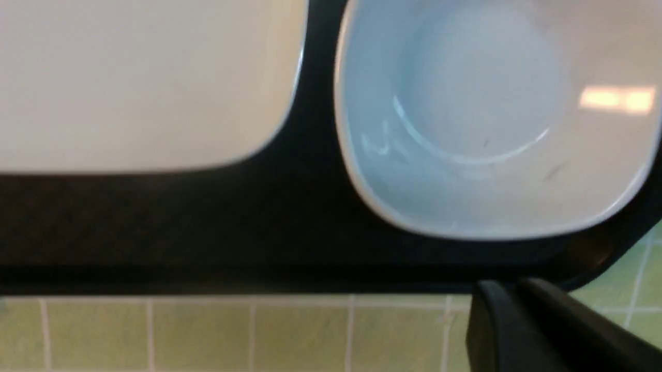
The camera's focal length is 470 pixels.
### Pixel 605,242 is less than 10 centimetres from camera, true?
no

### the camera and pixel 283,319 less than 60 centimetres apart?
yes

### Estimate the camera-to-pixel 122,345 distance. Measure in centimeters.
approx. 22.6 centimetres

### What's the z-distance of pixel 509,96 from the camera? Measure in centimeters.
approx. 21.1 centimetres

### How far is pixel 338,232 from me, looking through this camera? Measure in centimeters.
approx. 21.6 centimetres

